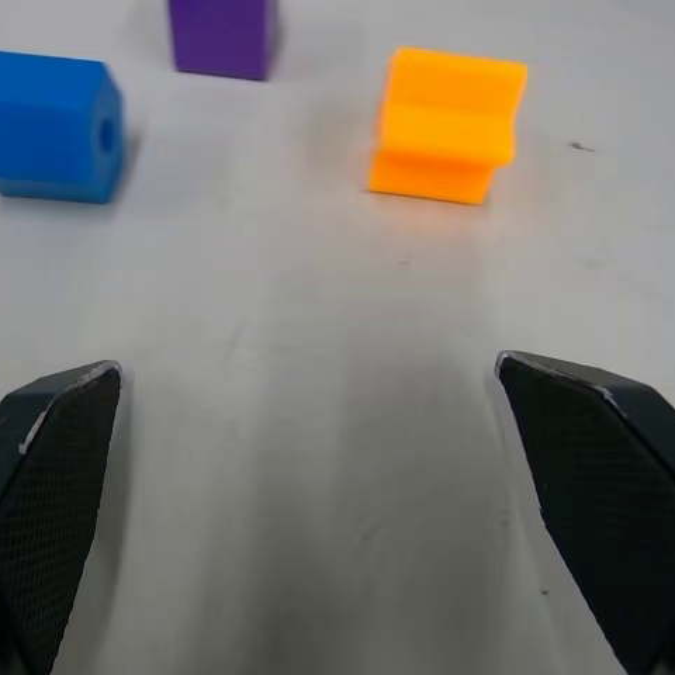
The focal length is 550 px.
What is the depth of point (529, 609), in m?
0.091
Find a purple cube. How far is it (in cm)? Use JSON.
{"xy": [221, 35], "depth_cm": 15.7}
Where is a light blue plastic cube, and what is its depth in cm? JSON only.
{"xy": [37, 118], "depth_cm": 11.4}
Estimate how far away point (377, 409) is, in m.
0.110
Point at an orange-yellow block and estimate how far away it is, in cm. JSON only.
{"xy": [449, 104], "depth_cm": 12.9}
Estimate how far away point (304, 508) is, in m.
0.101
